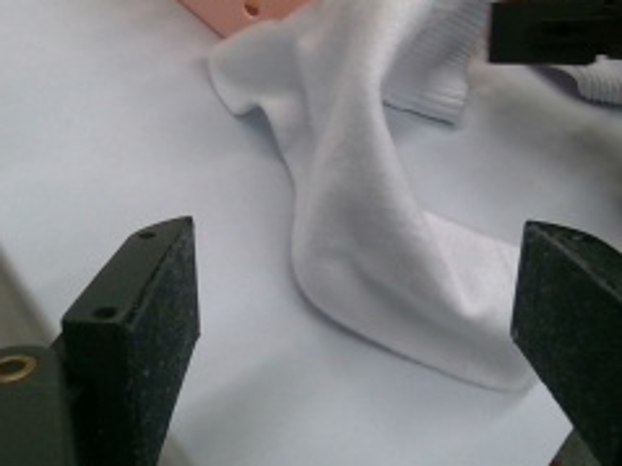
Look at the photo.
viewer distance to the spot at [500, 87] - 289 millimetres
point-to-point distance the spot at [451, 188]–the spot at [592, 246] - 129 millimetres
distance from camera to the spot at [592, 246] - 92 millimetres
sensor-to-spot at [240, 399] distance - 135 millimetres
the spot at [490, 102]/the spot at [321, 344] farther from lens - the spot at [490, 102]
